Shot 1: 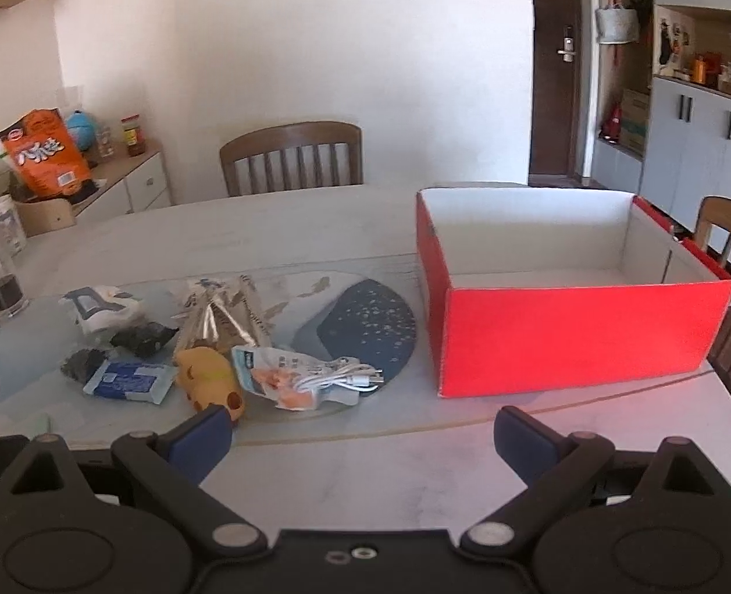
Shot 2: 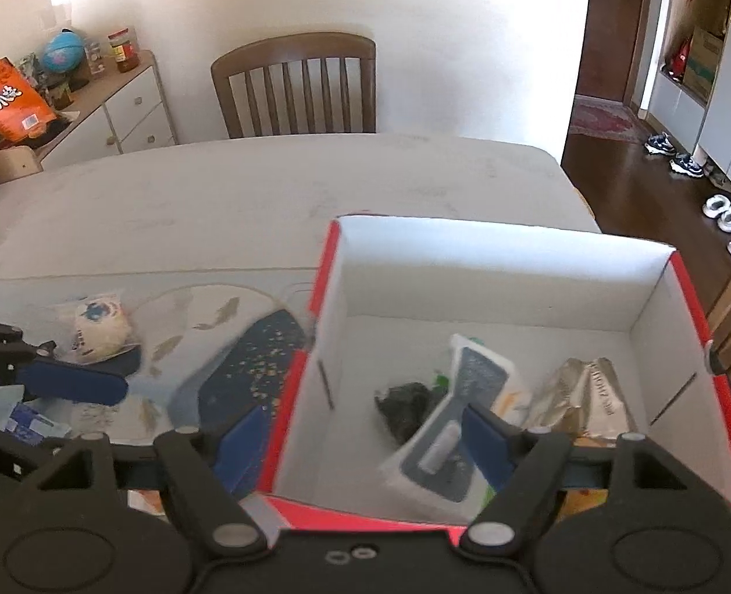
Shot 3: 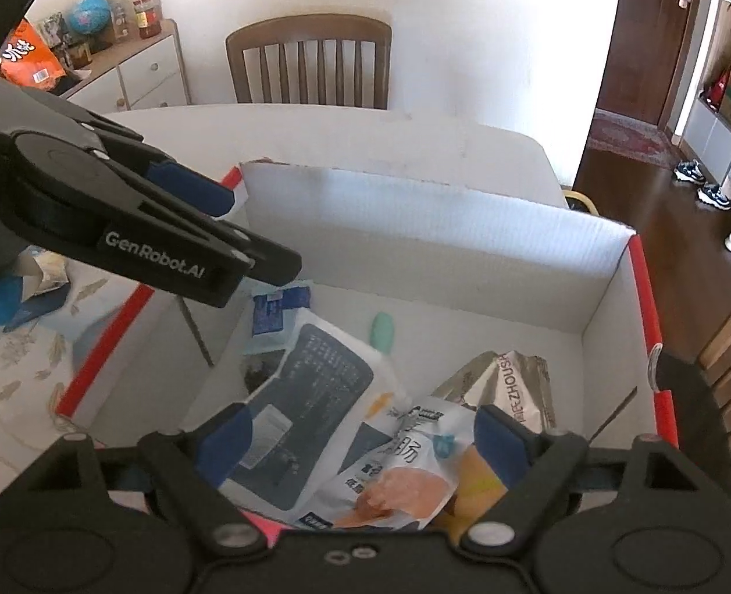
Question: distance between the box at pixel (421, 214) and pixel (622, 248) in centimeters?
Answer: Around 14.0 cm

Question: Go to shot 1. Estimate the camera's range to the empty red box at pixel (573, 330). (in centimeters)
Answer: Around 31.1 cm

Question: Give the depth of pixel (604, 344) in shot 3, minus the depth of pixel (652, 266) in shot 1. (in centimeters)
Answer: -16.2 cm

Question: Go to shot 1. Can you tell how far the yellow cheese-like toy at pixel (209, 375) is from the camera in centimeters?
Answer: Around 33.3 cm

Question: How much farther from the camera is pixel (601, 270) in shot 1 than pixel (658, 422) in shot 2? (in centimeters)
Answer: 22.9 cm

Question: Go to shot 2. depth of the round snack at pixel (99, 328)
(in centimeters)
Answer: Around 35.6 cm

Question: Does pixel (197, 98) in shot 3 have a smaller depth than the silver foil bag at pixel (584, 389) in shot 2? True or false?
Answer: False

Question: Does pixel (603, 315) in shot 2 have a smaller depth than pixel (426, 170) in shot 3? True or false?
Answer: True

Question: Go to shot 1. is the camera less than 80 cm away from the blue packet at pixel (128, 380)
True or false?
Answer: True

